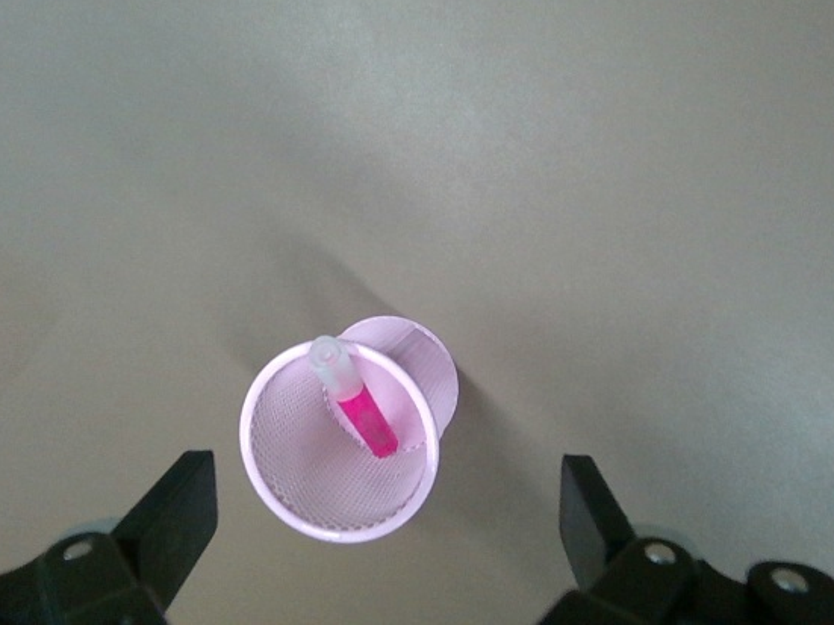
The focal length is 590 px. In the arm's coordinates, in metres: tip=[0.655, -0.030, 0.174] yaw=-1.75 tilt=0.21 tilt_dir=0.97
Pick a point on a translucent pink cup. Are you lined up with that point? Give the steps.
Translucent pink cup: at (279, 471)
Where the gripper would land: (439, 416)
Gap right in the picture ≈ -0.080 m
Gap up in the picture ≈ -0.033 m
Picture right, in the arm's axes = (cos(yaw), sin(yaw)) = (cos(-1.75), sin(-1.75)) = (-0.178, -0.984)
Picture up, in the arm's axes = (-sin(yaw), cos(yaw)) = (0.984, -0.178)
Move = gap right × picture right + gap up × picture up = -0.080 × (-0.178, -0.984) + (-0.033) × (0.984, -0.178) = (-0.018, 0.085) m
Target = tip + move = (0.655, -0.030) + (-0.018, 0.085) = (0.637, 0.055) m
Length of the move = √((-0.018)² + 0.085²) = 0.087 m
Lined up (within 0.02 m)? 0.087 ≥ 0.02, so no
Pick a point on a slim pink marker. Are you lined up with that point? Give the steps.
Slim pink marker: at (356, 406)
Where the gripper would land: (439, 416)
Gap right in the picture ≈ -0.042 m
Gap up in the picture ≈ 0.000 m
Picture right, in the arm's axes = (cos(yaw), sin(yaw)) = (cos(-1.75), sin(-1.75)) = (-0.178, -0.984)
Picture up, in the arm's axes = (-sin(yaw), cos(yaw)) = (0.984, -0.178)
Move = gap right × picture right + gap up × picture up = -0.042 × (-0.178, -0.984) + 0.000 × (0.984, -0.178) = (0.007, 0.041) m
Target = tip + move = (0.655, -0.030) + (0.007, 0.041) = (0.662, 0.011) m
Length of the move = √(0.007² + 0.041²) = 0.042 m
Lined up (within 0.02 m)? 0.042 ≥ 0.02, so no
